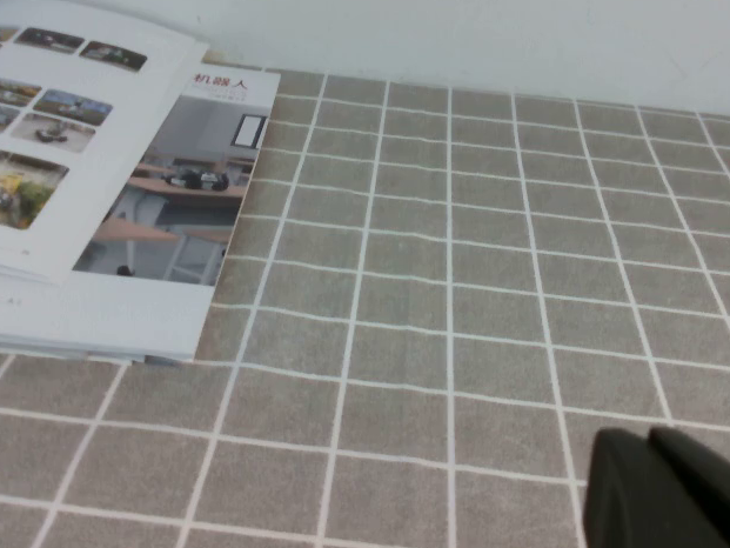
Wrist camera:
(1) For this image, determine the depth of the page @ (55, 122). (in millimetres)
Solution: 420 mm
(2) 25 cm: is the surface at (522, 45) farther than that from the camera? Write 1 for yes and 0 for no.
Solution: 1
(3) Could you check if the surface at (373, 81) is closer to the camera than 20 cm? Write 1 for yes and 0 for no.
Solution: 0
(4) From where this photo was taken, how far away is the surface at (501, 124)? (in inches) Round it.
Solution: 21 in
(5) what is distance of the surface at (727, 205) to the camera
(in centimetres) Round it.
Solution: 47 cm
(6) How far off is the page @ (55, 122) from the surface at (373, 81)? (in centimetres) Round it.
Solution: 24 cm
